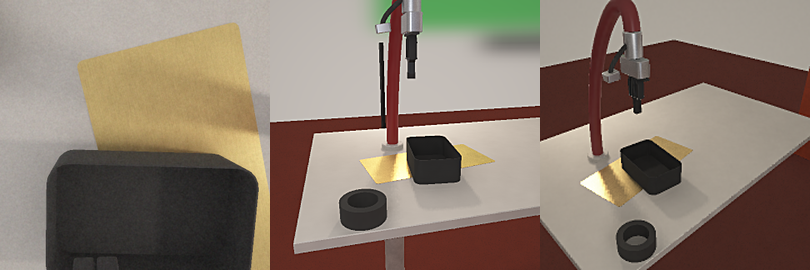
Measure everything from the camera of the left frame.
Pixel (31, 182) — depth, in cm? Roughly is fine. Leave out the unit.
44
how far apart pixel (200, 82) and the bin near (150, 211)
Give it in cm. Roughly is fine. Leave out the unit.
19
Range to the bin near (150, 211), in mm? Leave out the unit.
457
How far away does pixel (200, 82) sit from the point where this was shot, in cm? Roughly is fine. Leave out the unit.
44
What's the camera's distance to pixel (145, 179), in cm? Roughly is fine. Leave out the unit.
45
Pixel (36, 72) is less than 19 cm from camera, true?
no
